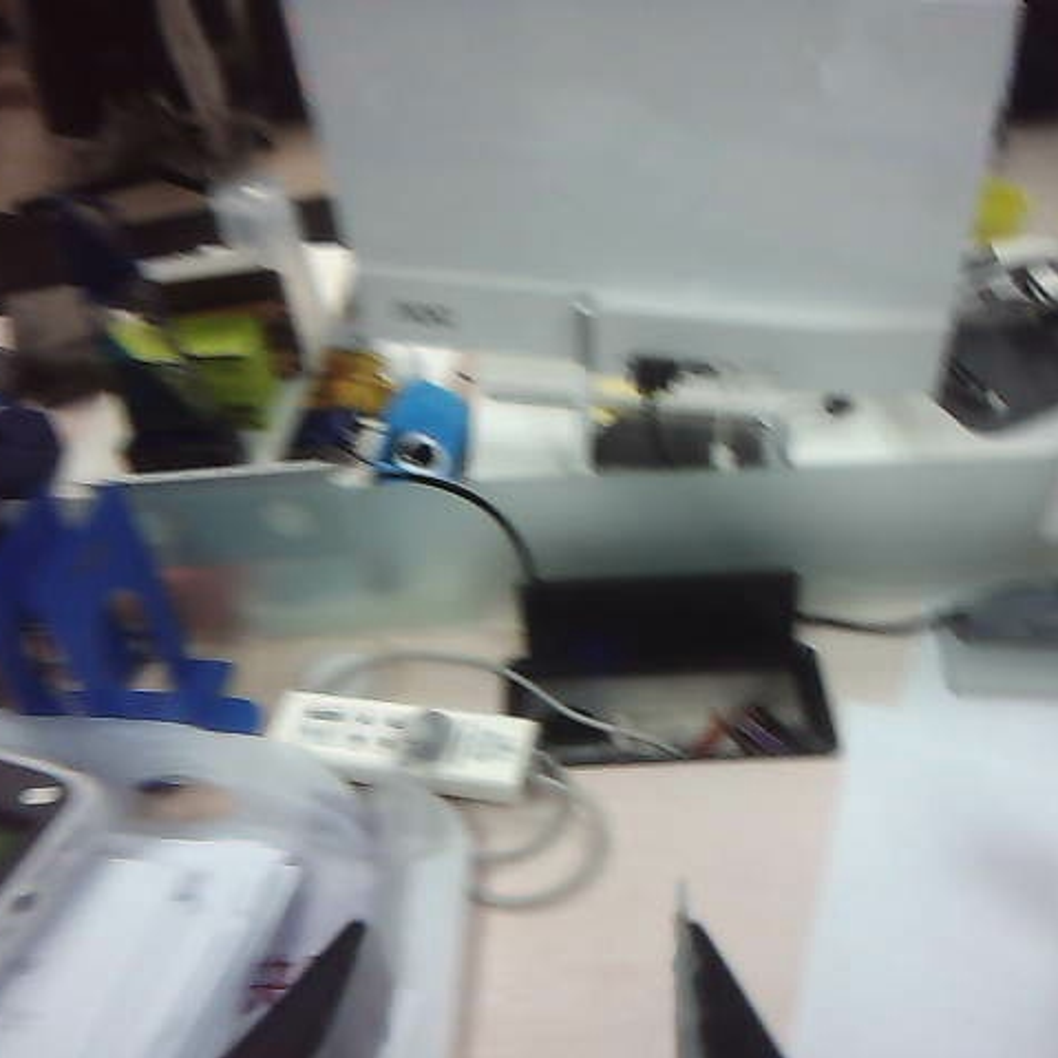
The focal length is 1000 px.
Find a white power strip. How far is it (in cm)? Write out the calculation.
Position in the image: (467, 756)
Edges: (268, 729), (529, 762)
Span in pixels = √((529 - 268)² + (762 - 729)²) = 263 px
Physical span ≈ 20.2 cm
Distance from the camera = focal length × physical span / span in pixels = 1000 × 20.2 / 263 = 76.8 cm
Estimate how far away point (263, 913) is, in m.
0.619
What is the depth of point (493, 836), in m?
0.720
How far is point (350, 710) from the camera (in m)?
0.760
